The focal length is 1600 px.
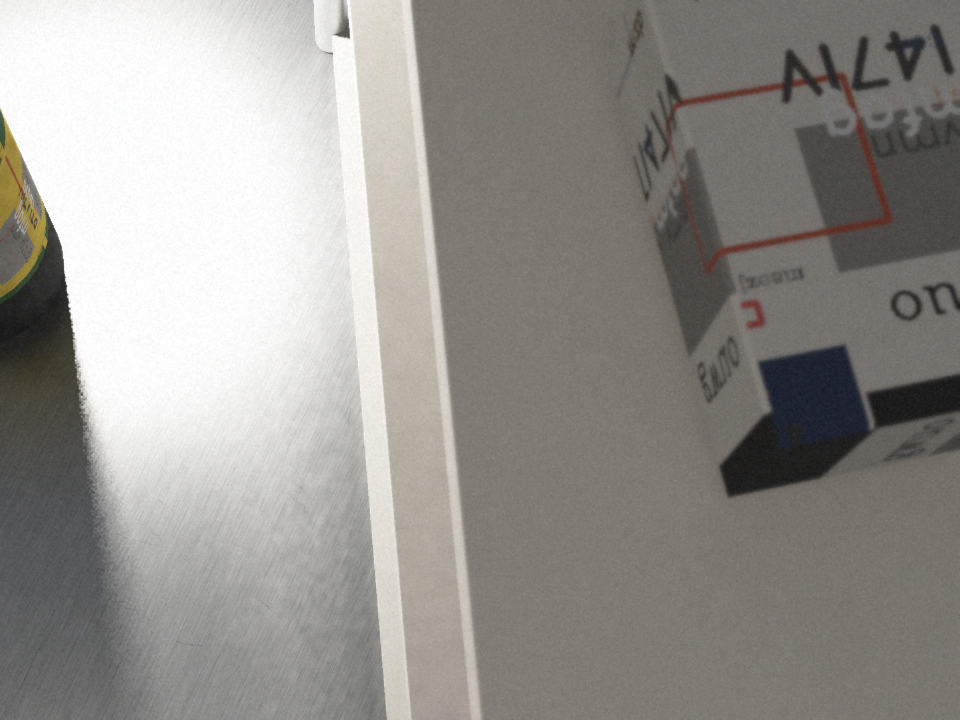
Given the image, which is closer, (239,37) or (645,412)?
(645,412)

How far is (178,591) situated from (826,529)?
1.628 feet

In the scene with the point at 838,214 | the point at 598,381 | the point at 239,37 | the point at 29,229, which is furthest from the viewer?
the point at 239,37

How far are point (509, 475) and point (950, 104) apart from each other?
0.081m

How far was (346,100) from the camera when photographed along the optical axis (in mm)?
746

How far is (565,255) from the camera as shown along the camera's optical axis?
0.241m

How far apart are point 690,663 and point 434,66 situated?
0.325 feet

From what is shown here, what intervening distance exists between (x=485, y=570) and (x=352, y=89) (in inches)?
21.59

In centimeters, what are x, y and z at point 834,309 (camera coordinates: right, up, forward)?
(4.7, 0.7, 21.1)

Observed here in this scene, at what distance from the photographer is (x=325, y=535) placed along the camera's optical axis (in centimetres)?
70.0

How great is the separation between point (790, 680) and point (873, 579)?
1.9 cm

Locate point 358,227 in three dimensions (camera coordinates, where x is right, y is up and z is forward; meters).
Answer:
(-0.055, 0.060, 0.726)

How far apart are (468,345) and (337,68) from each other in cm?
53.6

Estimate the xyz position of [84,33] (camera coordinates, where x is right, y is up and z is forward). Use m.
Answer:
(-0.190, 0.157, 0.767)

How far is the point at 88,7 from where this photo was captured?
30.37 inches

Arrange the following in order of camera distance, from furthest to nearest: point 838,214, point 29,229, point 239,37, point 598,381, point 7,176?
point 239,37 → point 29,229 → point 7,176 → point 598,381 → point 838,214

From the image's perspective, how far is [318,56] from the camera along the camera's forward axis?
30.41 inches

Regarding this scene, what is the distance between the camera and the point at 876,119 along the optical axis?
0.220 metres

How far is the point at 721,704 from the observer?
0.222 m

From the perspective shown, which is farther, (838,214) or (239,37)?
(239,37)

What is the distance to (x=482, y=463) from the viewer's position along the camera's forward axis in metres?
0.230

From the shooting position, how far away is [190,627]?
683 millimetres
